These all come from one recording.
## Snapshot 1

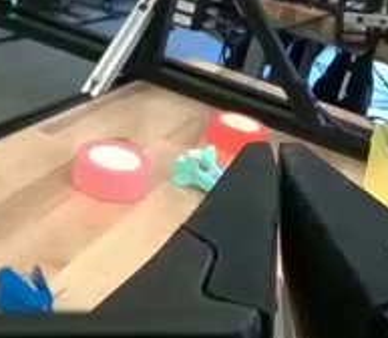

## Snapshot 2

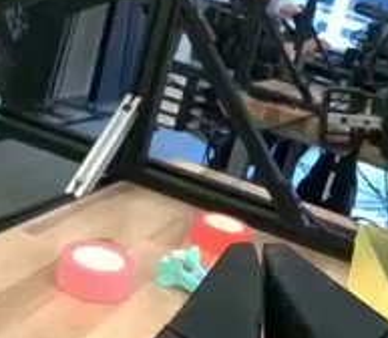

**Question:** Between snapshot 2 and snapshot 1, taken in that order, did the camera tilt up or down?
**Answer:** down

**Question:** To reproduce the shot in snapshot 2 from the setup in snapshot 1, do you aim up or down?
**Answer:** up

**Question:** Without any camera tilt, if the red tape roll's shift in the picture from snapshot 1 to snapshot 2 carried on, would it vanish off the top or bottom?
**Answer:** bottom

